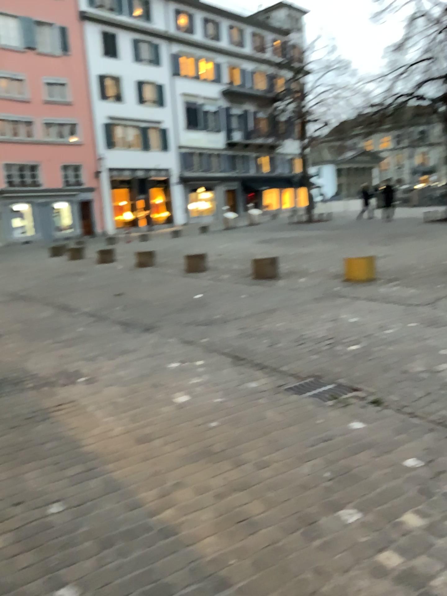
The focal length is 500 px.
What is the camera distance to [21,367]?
15.3 ft

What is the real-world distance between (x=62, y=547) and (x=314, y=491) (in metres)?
1.19

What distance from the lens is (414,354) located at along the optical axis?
4.48 m

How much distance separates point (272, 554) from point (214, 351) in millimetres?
2992

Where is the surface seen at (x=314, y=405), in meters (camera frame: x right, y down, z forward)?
(0.66, 0.82, 3.57)

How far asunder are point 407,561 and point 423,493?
51cm

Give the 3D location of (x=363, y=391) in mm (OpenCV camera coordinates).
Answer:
(1066, 755, 3773)

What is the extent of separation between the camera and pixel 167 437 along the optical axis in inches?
124

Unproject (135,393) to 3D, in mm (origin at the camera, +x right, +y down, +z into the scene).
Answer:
(-694, 810, 3953)

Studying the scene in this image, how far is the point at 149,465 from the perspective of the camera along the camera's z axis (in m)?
2.81

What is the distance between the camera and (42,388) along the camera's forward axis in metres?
4.12

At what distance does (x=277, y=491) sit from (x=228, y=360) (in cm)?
228

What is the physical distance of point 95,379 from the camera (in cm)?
430

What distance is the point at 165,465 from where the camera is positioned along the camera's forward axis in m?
2.80

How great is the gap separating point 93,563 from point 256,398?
1.95m

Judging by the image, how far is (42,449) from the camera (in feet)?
10.1

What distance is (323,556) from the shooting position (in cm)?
198
